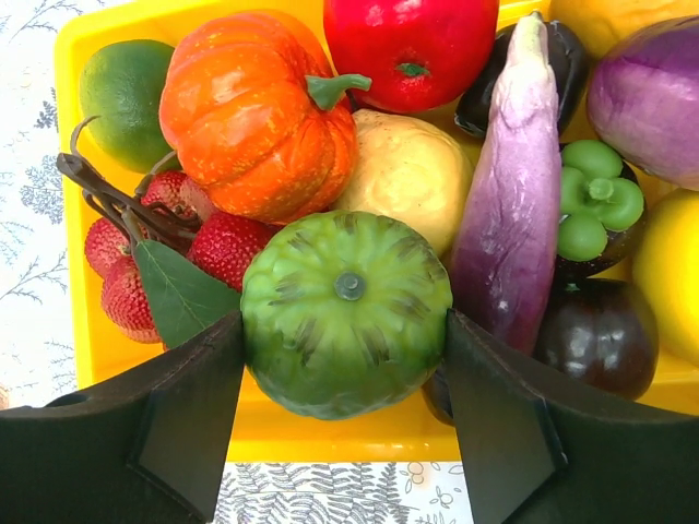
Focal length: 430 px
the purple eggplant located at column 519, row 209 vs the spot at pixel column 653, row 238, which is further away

the spot at pixel column 653, row 238

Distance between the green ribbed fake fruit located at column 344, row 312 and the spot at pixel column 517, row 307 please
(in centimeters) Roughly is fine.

roughly 7 centimetres

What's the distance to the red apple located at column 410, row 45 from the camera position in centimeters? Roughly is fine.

roughly 17 centimetres

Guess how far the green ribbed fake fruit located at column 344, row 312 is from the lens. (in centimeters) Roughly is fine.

roughly 13 centimetres

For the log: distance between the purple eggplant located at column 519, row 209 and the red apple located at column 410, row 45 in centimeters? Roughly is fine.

roughly 8 centimetres

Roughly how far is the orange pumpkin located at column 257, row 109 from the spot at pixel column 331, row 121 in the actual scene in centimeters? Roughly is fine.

roughly 3 centimetres

